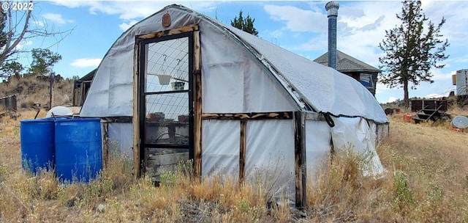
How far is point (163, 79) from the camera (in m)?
5.707
